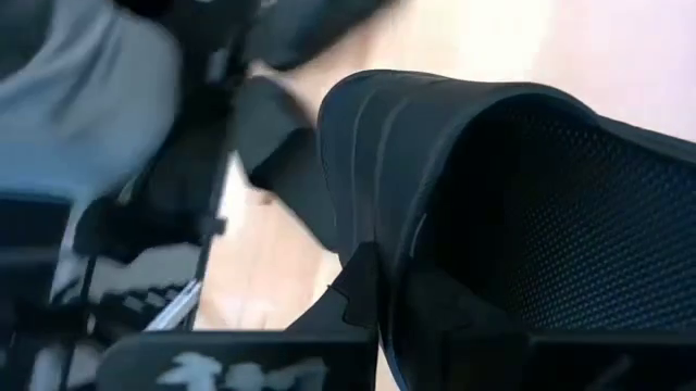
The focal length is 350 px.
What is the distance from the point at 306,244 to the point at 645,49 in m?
0.406

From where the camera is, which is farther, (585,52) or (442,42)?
(442,42)

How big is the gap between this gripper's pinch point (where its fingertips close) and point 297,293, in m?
0.369

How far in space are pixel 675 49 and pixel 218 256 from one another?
57.3cm

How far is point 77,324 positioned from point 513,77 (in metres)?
0.761

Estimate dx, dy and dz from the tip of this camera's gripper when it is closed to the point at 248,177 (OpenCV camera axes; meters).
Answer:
(-0.138, -0.042, 0.335)

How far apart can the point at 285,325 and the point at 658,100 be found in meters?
0.463

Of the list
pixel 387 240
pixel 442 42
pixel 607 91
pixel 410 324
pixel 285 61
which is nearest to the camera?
pixel 410 324

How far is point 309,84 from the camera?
0.481m

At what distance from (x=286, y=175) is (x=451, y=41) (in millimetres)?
250

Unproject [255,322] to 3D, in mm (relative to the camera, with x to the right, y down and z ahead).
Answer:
(-129, 173, 478)

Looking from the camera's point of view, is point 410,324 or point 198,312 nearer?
point 410,324

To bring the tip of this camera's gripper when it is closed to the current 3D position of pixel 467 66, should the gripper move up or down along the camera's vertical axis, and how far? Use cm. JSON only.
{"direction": "up", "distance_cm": 16.3}

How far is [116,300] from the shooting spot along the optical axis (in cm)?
61.1

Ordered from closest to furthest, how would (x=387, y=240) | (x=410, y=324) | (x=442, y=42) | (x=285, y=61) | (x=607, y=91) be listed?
1. (x=410, y=324)
2. (x=387, y=240)
3. (x=607, y=91)
4. (x=442, y=42)
5. (x=285, y=61)

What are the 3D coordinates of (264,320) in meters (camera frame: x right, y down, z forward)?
(-0.114, 0.168, 0.471)

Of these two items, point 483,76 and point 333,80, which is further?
point 333,80

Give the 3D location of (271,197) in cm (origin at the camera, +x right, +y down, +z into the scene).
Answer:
(-10.9, 0.2, 49.0)

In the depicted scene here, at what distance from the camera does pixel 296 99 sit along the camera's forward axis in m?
0.481

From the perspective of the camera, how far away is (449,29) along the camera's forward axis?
0.402m

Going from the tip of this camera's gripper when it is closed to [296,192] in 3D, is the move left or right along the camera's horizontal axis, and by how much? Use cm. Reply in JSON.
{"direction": "left", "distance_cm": 7.6}

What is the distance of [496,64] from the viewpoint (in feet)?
1.231

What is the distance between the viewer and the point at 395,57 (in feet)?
1.407

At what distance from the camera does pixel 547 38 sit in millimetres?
354

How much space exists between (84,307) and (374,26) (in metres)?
0.674

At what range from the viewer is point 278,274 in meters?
0.470

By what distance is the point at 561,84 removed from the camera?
34.3 centimetres
